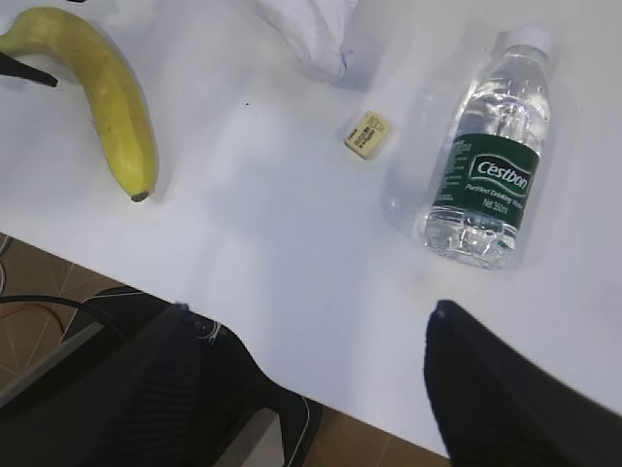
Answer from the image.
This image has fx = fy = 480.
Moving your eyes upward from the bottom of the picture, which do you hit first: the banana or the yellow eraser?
the yellow eraser
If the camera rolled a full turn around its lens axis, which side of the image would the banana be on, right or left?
left
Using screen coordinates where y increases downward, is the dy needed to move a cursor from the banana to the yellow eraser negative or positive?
positive
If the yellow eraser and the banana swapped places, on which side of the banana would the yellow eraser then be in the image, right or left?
left
